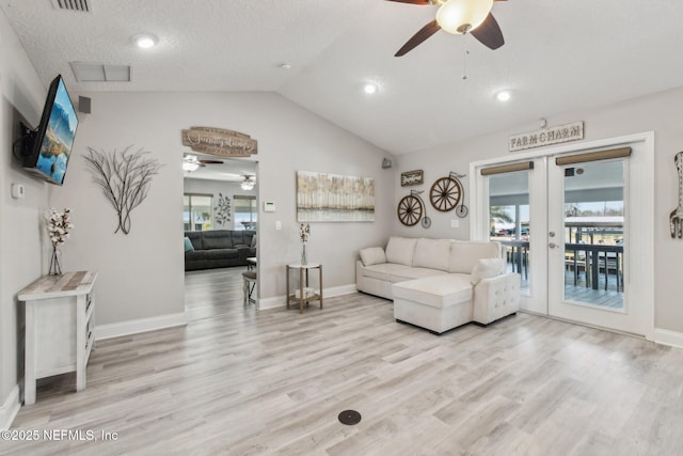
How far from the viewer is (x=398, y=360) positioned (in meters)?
2.90

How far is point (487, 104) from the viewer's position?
4.04 meters

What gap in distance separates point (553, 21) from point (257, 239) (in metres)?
4.07

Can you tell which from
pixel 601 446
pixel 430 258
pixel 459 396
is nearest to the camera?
pixel 601 446

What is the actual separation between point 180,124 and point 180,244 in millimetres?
1493

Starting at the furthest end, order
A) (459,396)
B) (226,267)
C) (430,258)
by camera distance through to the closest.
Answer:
(226,267) > (430,258) > (459,396)

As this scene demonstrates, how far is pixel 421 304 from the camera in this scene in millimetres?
3668

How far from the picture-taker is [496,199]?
15.7 ft

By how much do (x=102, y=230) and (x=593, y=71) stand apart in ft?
17.8

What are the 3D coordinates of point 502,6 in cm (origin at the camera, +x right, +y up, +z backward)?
(132, 182, -261)

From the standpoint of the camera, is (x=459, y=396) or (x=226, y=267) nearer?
(x=459, y=396)

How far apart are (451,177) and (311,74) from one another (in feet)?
8.87

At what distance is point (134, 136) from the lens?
367cm

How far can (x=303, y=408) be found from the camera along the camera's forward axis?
7.14 ft

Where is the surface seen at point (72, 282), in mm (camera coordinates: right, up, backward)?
(-2199, -444, -2582)

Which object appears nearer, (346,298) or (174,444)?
(174,444)

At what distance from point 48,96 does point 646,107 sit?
209 inches

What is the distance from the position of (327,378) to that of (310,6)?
10.0ft

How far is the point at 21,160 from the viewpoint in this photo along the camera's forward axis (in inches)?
90.0

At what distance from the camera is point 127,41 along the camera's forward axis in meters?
2.56

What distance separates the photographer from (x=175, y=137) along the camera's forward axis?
3.92 m

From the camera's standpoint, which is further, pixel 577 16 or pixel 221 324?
pixel 221 324

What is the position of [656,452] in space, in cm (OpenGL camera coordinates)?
(174, -124, -175)
